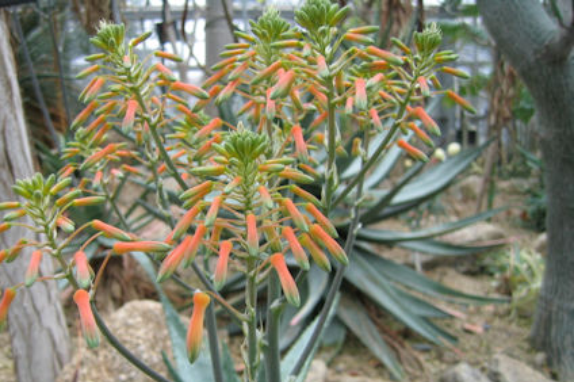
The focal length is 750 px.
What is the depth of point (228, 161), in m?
0.394
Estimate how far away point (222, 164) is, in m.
0.400
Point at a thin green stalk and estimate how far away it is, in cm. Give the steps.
Pixel: (328, 297)
Endpoints: (294, 377), (360, 187)
Span in pixels = √((360 - 294)² + (377 - 187)²) = 201 px
Real span ≈ 13.4 cm
Depth = focal length · real span / span in pixels = 750 · 13.4 / 201 = 50.0 cm
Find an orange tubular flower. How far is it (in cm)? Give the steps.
Pixel: (196, 325)
Endpoints: (191, 363), (201, 291)
Span in pixels = √((201 - 191)² + (363 - 291)²) = 73 px
Real span ≈ 3.6 cm
Depth = focal length · real span / span in pixels = 750 · 3.6 / 73 = 37.0 cm
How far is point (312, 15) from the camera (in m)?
0.419
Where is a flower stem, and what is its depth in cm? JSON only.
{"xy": [157, 374], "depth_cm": 42.1}
